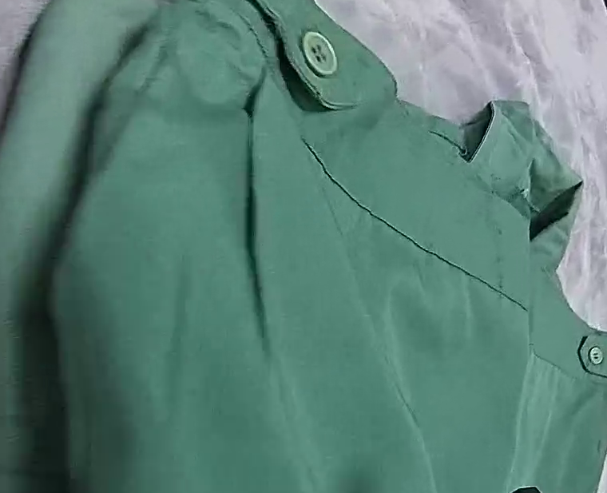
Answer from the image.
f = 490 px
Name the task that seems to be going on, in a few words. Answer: handling or folding a garment
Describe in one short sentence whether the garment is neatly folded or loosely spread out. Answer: The garment is loosely spread out with some creases.
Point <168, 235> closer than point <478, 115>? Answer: yes
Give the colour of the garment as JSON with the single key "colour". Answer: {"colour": "green"}
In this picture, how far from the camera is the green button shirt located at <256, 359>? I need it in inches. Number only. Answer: 4.1
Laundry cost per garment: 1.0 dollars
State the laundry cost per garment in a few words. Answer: 1.0 dollars
